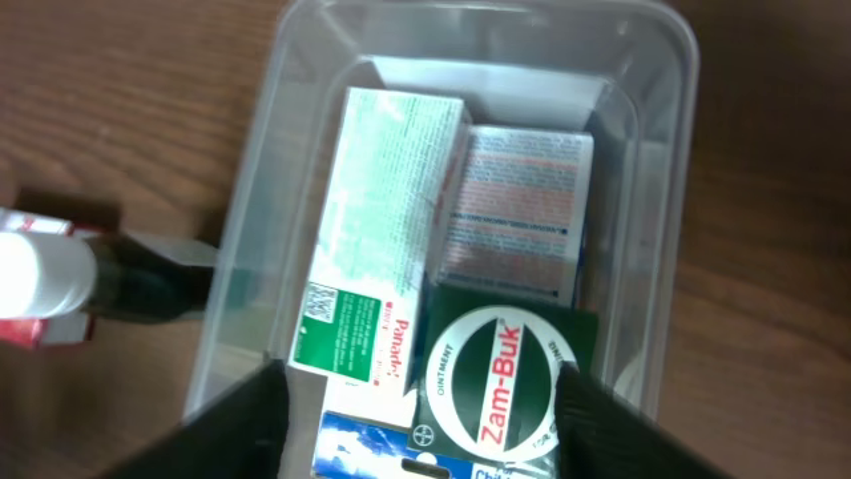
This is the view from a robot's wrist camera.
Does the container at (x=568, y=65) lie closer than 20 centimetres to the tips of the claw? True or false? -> true
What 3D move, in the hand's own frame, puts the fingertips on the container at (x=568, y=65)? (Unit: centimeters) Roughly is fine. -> right 5; up 6; forward 9
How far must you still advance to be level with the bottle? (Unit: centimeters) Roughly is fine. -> 7
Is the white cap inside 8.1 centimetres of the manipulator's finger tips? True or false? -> false
